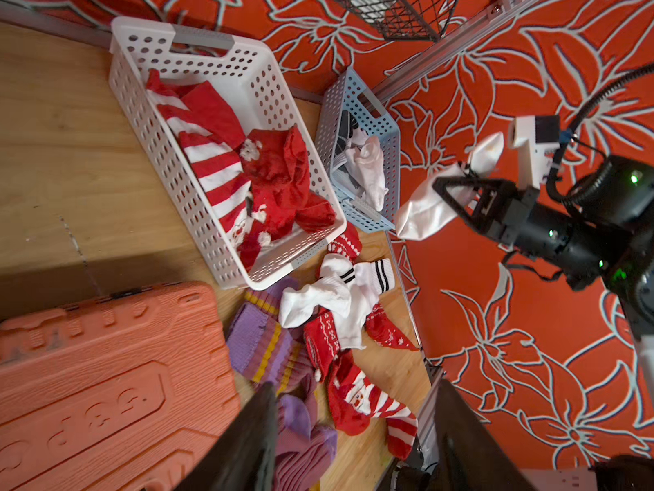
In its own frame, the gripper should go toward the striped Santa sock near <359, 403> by 1 cm to the right and 35 cm down.
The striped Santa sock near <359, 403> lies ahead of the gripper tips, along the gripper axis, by 23 cm.
